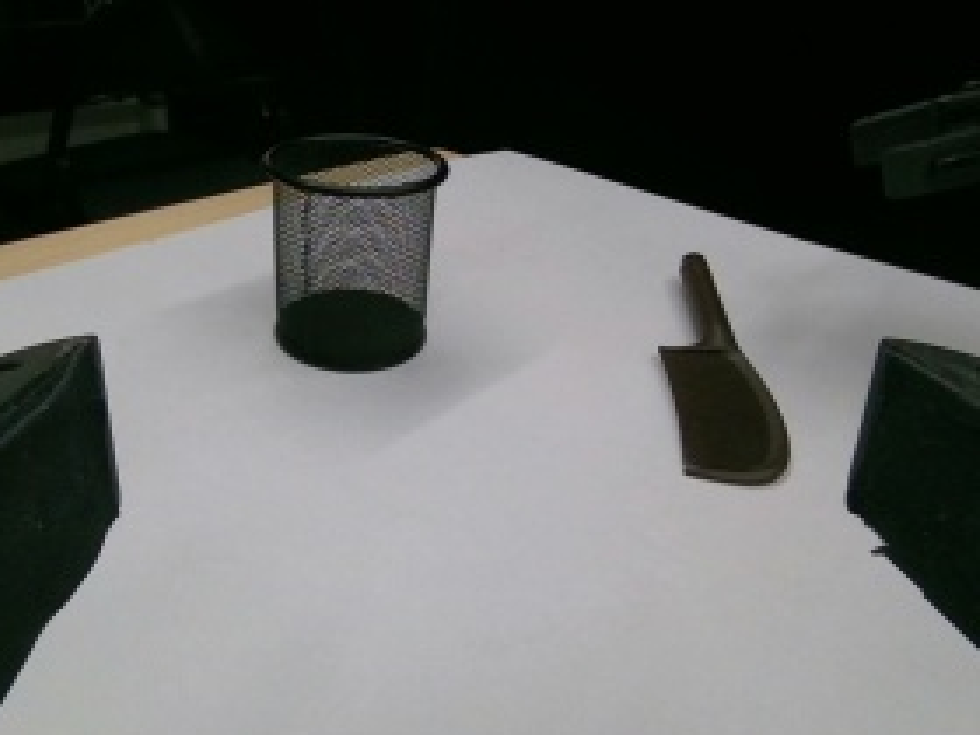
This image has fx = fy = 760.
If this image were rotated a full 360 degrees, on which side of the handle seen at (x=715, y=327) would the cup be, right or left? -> Left.
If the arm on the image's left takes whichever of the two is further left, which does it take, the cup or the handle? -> The cup.
